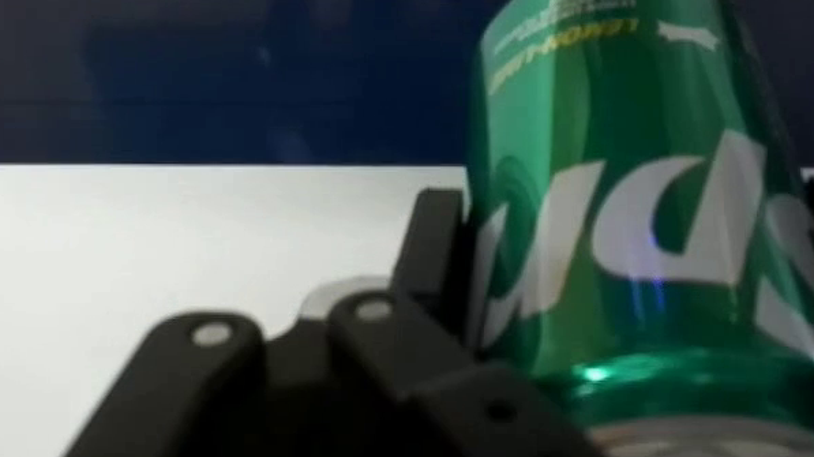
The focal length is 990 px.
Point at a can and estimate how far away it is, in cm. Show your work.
Pixel: (618, 85)
Edges: (471, 200), (802, 200)
Apparent span = 802 - 471 = 331 px
Physical span ≈ 4.9 cm
Distance = focal length · physical span / apparent span = 990 · 4.9 / 331 = 14.7 cm
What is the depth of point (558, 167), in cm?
14.6
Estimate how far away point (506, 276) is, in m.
0.138
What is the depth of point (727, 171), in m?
0.141
